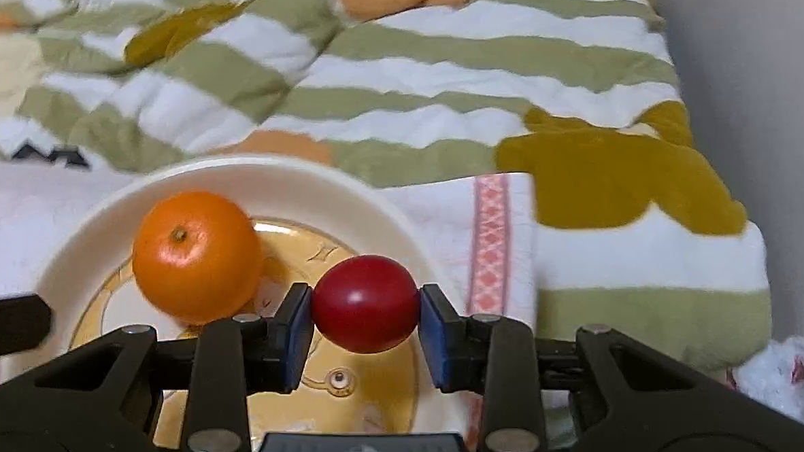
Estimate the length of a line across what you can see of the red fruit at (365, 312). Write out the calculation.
Physical span ≈ 2.7 cm
Edge pixels: (365, 255), (365, 353)
Apparent span = 353 - 255 = 98 px
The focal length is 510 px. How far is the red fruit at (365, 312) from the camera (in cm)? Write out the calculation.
Distance = focal length × physical span / apparent span = 510 × 2.7 / 98 = 14.1 cm
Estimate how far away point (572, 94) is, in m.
0.564
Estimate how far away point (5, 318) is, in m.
0.117
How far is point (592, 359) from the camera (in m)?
0.078
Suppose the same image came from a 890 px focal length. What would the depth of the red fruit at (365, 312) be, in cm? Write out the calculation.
Distance = focal length × physical span / apparent span = 890 × 2.7 / 98 = 24.5 cm
